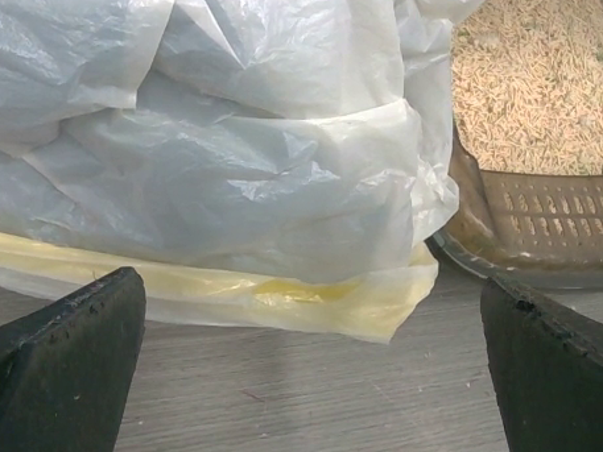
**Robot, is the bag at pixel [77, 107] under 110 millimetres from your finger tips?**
yes

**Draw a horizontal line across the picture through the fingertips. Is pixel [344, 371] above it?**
no

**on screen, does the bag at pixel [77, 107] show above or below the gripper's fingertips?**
above

